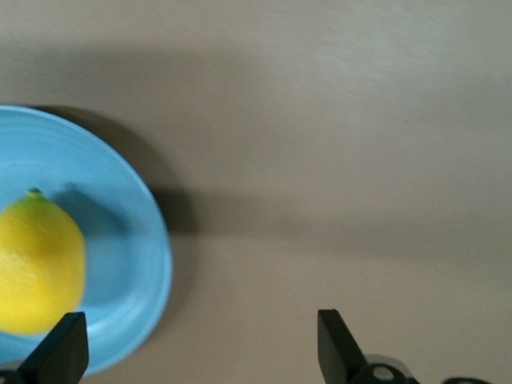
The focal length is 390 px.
**Question:** Sideways move to line up with the lemon, please.
(1) left by 10.1 cm
(2) right by 10.1 cm
**Answer:** 1

**Question:** how far left-right is the blue plate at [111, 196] relative to the hand
(1) left by 6.7 cm
(2) right by 6.7 cm
**Answer:** 1

**Question:** How far in front of the tool tip does the lemon sit along the approach axis, ignoring sideways offset?
(1) 0.7 cm
(2) 5.7 cm
(3) 1.4 cm
(4) 2.8 cm
**Answer:** 2

**Question:** Robot self-check: advance 4 cm in gripper direction; still short of the blue plate?
(1) No
(2) Yes
**Answer:** 2

